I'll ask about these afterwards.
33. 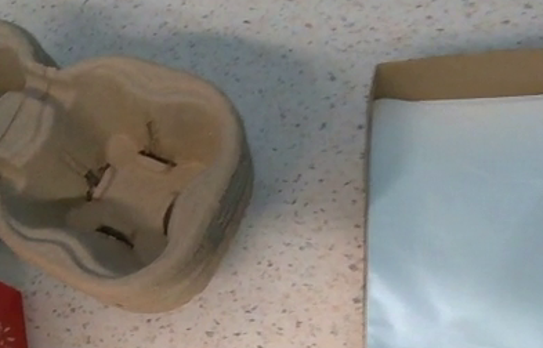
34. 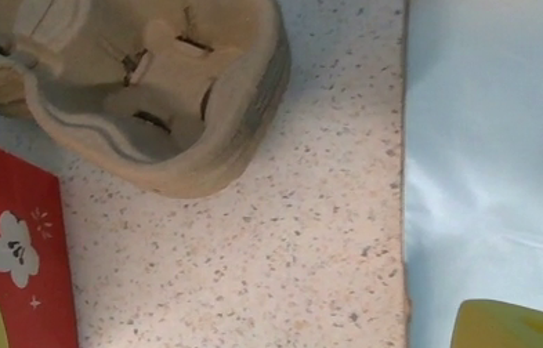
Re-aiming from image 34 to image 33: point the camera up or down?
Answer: Up.
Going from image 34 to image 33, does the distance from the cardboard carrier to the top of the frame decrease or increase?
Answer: Increase.
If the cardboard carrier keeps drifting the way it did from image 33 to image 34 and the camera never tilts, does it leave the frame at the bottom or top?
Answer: Top.
